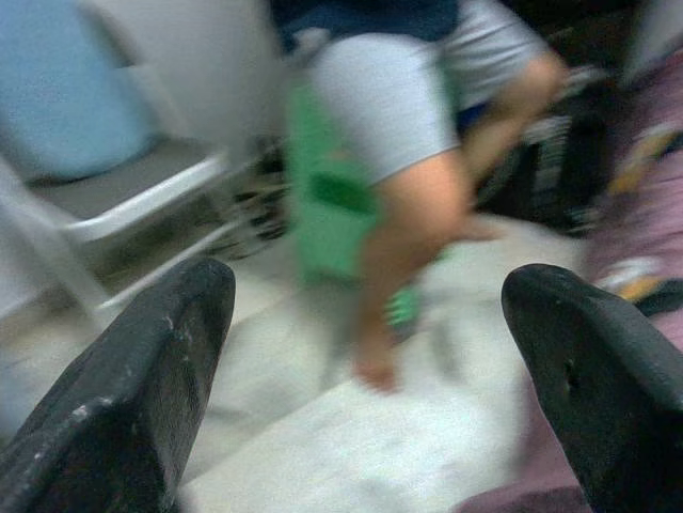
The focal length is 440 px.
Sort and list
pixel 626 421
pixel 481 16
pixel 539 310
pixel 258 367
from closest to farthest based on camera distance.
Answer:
pixel 626 421
pixel 539 310
pixel 481 16
pixel 258 367

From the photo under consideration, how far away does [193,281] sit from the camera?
0.08 metres

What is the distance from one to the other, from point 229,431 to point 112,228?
1.506 feet

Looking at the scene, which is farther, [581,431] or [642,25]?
[642,25]

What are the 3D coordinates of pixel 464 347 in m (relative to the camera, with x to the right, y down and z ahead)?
(0.275, 0.205, 0.977)

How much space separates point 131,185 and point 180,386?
0.93 meters

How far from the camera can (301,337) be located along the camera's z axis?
3.385ft

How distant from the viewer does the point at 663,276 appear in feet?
1.94

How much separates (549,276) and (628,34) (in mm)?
1141

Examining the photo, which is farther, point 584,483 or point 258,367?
point 258,367

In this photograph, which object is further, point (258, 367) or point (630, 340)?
point (258, 367)

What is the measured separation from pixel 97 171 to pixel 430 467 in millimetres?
906

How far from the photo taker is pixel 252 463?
819 millimetres

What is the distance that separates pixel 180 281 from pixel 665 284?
676 mm

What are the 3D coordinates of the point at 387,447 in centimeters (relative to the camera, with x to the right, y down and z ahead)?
(8.5, 36.1, 82.2)

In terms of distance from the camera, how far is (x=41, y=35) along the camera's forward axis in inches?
34.28

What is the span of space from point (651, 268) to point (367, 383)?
1.827ft

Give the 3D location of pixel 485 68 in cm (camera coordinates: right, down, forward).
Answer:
(29.1, -38.5, 88.1)

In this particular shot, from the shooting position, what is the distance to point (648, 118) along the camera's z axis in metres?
0.96

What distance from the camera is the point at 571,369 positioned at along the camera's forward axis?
75mm

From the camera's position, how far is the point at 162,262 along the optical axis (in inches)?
50.28

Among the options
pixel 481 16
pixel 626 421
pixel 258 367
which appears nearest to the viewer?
pixel 626 421

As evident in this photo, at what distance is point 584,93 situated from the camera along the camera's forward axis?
1.02 meters
